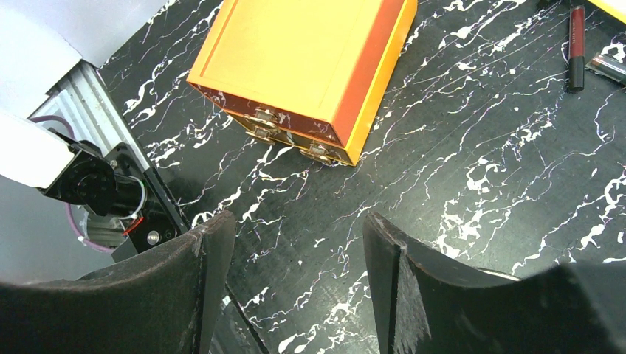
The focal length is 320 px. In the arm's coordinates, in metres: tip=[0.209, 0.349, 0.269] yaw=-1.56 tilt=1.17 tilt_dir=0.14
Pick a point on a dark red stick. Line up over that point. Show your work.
Dark red stick: at (576, 44)
Going straight down, the gripper lands at: (366, 249)
Error right in the picture ≈ 0.251 m
Error up in the picture ≈ 0.219 m
Picture right, in the arm's axes = (cos(yaw), sin(yaw)) = (cos(-1.56), sin(-1.56)) = (0.011, -1.000)
Picture up, in the arm's axes = (-sin(yaw), cos(yaw)) = (1.000, 0.011)
Move = error right × picture right + error up × picture up = 0.251 × (0.011, -1.000) + 0.219 × (1.000, 0.011) = (0.222, -0.249) m
Target = tip + move = (0.209, 0.349) + (0.222, -0.249) = (0.431, 0.100) m
Distance to move = √(0.222² + (-0.249)²) = 0.334 m
Lined up before the move (within 0.02 m)? 0.334 ≥ 0.02, so no
